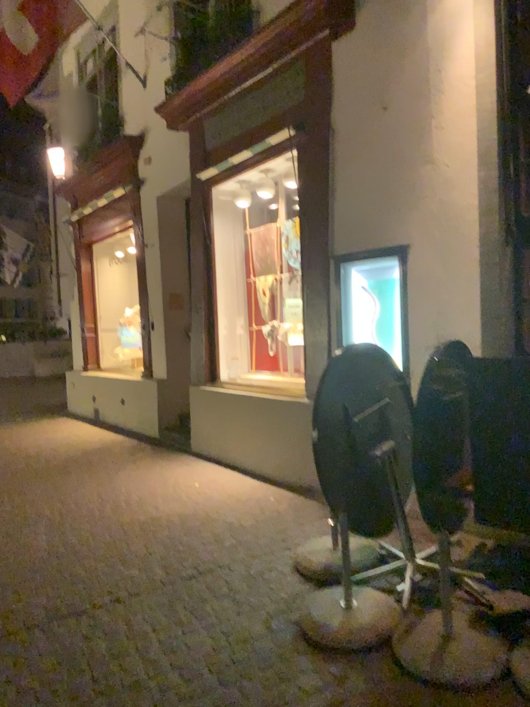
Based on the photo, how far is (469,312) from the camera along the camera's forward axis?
11.5ft

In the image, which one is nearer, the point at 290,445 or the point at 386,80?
the point at 386,80

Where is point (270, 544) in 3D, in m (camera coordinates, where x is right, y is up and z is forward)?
(0.04, -1.23, 3.66)

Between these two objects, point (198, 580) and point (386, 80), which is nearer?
point (198, 580)

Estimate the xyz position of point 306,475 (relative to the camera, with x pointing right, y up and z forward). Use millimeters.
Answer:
(336, -1020, 4641)

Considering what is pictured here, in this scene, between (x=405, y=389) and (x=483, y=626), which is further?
(x=405, y=389)

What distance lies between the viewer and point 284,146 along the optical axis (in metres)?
4.81

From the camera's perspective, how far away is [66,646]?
268 centimetres

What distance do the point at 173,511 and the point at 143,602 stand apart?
4.36 ft

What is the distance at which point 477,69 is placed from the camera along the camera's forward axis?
3.41 m

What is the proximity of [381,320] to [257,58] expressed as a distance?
7.97 ft

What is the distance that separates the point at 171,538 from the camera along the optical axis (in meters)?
3.85

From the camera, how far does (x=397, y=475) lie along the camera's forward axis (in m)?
3.27

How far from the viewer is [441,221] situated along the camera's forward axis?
3.63 meters

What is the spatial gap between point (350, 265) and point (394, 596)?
229 cm

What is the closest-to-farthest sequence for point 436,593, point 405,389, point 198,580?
point 436,593, point 198,580, point 405,389

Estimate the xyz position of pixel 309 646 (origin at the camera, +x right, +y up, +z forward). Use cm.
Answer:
(20, -130, 255)

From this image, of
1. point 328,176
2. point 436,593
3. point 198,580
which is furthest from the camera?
point 328,176

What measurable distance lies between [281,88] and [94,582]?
3.87 meters

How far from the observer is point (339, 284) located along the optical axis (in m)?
4.39

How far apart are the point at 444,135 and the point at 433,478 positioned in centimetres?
206

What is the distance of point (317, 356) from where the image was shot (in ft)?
14.8

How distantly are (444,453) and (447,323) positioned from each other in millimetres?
1050
